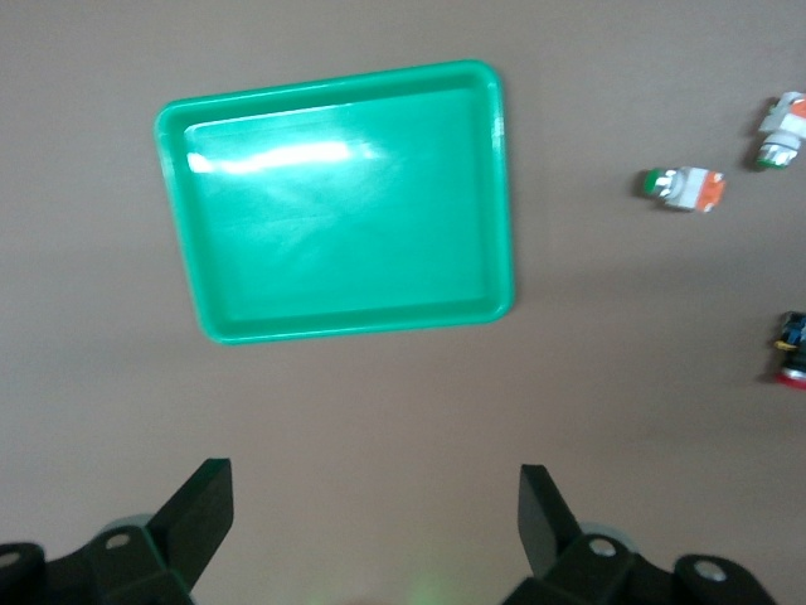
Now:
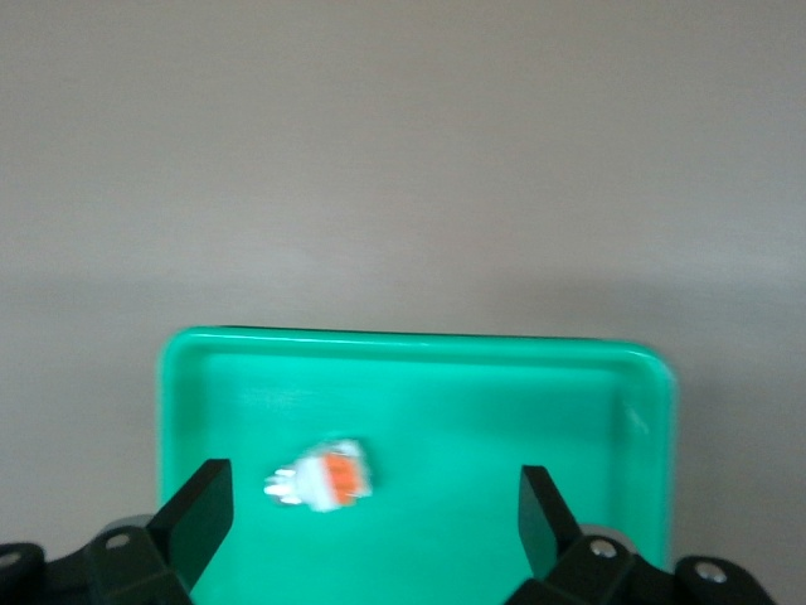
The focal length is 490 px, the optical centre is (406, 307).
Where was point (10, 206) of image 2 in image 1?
[6, 27]
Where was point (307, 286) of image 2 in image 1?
[248, 61]
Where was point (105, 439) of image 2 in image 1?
[128, 202]
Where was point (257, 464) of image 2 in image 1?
[238, 200]
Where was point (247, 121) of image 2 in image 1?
out of view
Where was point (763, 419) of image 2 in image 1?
[570, 109]
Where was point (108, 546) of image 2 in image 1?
on the gripper
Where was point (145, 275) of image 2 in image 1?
[128, 71]
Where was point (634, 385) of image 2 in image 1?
[480, 96]
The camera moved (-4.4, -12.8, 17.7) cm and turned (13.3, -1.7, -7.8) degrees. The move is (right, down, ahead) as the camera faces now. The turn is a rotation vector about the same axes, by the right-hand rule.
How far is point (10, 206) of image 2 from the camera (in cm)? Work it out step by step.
Match in image 1: (6, 27)
Lens distortion: small
With the camera's turn undone = (6, 27) rotated by (-13.3, 1.7, 7.8) degrees = (98, 124)
Shift in x = 98 - 10 = 88 px
Pixels from centre = 98 - 406 = -308 px
Depth = (focal length × move right - pixels from centre × move ahead) / shift = (490 × (-4.4) - (-308) × 17.7) / 88 = (-2156 - (-5451.6)) / 88 = 3295.6 / 88 = 37.4 cm
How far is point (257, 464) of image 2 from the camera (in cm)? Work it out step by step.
Match in image 1: (238, 200)
Lens distortion: small
With the camera's turn undone = (238, 200) rotated by (-13.3, 1.7, 7.8) degrees = (266, 296)
Shift in y = 296 - 464 = -168 px
Pixels from centre = 296 - 307 = -11 px
Depth = (focal length × move down - pixels from centre × move ahead) / shift = (490 × (-12.8) - (-11) × 17.7) / (-168) = (-6272 - (-194.7)) / (-168) = -6077.3 / (-168) = 36.2 cm
